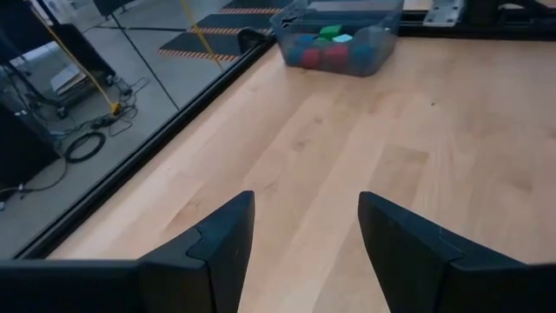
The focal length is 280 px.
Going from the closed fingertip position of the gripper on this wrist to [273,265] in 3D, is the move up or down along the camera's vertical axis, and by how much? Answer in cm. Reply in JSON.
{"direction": "down", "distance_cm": 8.1}

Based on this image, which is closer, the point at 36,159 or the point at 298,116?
the point at 298,116

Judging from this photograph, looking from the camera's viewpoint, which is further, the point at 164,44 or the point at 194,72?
the point at 164,44

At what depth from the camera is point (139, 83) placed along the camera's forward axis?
2.696 m

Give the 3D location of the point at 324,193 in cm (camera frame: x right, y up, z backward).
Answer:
(4.9, -3.7, -31.0)

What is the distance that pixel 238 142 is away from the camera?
0.403m

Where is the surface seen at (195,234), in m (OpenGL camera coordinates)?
(-0.021, -0.019, -0.071)

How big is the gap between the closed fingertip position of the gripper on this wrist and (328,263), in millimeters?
167

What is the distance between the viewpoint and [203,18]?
3673 mm

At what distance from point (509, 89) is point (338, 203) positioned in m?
0.282

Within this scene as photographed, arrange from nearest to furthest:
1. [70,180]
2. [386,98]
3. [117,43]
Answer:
1. [386,98]
2. [70,180]
3. [117,43]

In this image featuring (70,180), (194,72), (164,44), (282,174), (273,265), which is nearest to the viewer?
(273,265)

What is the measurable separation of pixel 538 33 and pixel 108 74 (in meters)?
3.278

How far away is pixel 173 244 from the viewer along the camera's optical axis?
6.6 centimetres

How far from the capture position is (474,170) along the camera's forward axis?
291 millimetres

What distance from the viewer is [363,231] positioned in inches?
3.97

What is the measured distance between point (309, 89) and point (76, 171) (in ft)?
6.724

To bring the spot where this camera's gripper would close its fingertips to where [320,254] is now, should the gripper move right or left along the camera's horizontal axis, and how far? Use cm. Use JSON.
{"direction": "right", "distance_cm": 2.7}

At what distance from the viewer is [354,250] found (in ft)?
0.847

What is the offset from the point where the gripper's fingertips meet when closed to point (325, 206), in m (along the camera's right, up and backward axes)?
(0.037, -0.031, -0.188)

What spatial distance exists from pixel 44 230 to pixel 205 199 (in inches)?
7.56

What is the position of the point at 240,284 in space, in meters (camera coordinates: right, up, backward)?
(-0.012, -0.039, -0.087)

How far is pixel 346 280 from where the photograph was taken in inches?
9.50

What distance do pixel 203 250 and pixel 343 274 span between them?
21.2cm

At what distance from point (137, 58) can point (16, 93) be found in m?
1.259

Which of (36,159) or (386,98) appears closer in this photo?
(386,98)

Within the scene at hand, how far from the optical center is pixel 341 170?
32.7 centimetres
